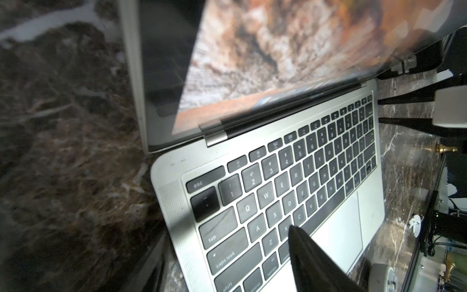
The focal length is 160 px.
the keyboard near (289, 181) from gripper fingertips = 72 mm
